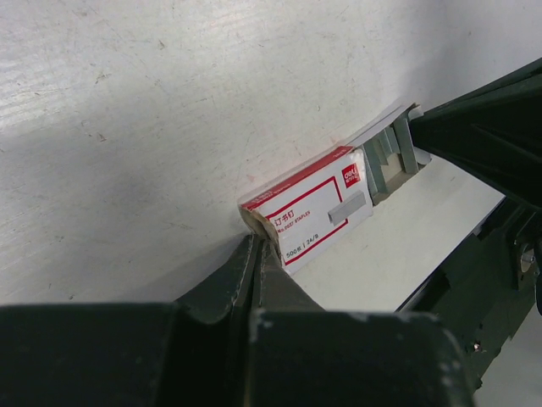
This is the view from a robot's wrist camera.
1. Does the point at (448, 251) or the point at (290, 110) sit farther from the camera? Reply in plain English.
Of the point at (448, 251) and the point at (290, 110), the more remote from the camera is the point at (448, 251).
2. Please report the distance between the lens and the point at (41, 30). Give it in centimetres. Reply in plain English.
The photo places the point at (41, 30) at a depth of 10.0 cm.
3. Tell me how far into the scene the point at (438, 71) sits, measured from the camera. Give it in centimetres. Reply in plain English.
Looking through the camera, the point at (438, 71) is about 21.3 cm away.
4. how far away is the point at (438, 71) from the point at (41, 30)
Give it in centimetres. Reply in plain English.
The real-world distance between the point at (41, 30) and the point at (438, 71) is approximately 21.4 cm.
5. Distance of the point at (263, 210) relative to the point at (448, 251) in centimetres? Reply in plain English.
The estimated distance from the point at (263, 210) to the point at (448, 251) is 18.1 cm.
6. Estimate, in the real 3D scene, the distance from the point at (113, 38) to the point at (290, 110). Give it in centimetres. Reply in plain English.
The point at (113, 38) and the point at (290, 110) sit about 7.7 cm from each other.
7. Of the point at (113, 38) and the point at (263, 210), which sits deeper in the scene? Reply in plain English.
Given the point at (113, 38) and the point at (263, 210), the farther one from the lens is the point at (263, 210).
